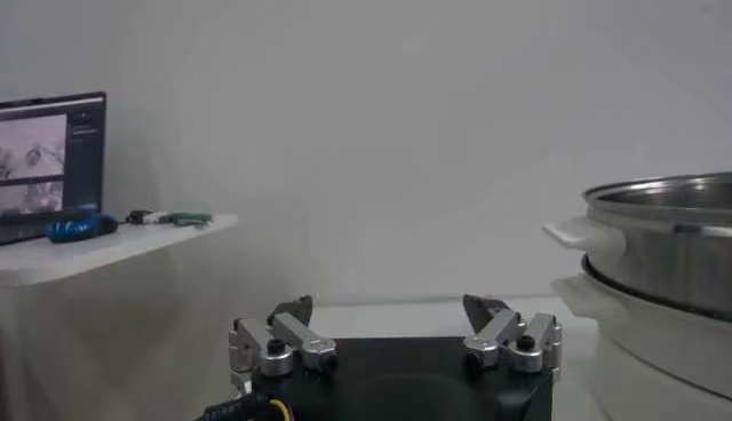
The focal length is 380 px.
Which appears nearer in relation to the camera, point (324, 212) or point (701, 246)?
point (701, 246)

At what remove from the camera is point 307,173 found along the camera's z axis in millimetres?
754

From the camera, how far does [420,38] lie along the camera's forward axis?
2.259ft

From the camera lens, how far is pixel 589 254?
36.5 cm

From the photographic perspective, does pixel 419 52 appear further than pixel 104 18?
No

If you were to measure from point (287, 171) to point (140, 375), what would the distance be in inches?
23.64

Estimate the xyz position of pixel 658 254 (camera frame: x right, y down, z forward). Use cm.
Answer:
(21.0, 2.9, 27.1)

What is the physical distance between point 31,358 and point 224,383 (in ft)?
1.658

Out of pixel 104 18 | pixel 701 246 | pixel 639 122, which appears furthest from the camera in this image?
pixel 104 18

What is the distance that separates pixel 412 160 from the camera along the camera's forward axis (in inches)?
28.26

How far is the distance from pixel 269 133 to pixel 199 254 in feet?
0.999

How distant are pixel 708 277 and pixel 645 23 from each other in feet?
1.861

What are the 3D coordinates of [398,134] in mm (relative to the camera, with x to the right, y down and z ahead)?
(55, -151, 717)

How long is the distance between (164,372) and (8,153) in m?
0.548

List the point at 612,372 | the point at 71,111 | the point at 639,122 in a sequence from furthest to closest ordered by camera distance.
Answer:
the point at 71,111
the point at 639,122
the point at 612,372

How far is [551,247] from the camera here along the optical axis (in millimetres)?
692

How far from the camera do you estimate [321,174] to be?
750 millimetres

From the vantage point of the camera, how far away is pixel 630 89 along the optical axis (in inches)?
24.93

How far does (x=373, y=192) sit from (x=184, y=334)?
1.748 ft

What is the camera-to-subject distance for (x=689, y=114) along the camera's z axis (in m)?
0.620

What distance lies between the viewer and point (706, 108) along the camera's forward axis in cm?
61.4

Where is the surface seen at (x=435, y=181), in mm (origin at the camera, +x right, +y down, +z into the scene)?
(125, -62, 715)
